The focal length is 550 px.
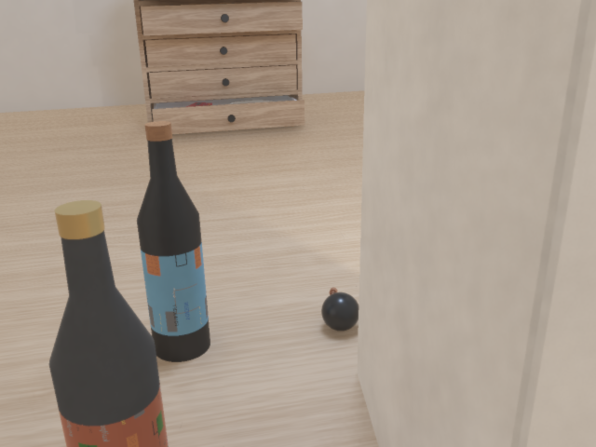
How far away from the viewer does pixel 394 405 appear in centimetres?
49.2

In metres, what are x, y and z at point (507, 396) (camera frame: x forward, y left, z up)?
(0.261, -0.097, -0.080)

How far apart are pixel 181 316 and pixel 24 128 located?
181.7 centimetres

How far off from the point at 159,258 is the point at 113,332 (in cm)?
27.8

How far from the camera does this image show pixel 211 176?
1.491 meters

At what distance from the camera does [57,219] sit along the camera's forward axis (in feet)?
1.179

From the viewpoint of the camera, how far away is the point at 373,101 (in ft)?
1.699

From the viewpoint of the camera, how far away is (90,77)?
8.442 ft

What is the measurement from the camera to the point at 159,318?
0.689m

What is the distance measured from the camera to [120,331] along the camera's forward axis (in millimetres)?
385

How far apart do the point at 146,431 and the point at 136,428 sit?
11mm

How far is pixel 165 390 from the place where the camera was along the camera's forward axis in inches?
25.81

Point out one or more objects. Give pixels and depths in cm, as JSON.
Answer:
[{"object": "ball", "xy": [340, 311], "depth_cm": 74.3}, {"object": "bottle", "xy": [171, 256], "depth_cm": 65.4}]

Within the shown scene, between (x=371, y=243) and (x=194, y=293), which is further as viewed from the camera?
(x=194, y=293)

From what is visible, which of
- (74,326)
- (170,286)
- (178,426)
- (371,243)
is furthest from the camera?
(170,286)

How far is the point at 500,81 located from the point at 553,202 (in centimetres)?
6.7

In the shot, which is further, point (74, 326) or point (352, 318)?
point (352, 318)

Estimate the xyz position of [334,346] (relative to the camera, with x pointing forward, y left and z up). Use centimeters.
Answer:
(73.7, -4.9, -16.4)
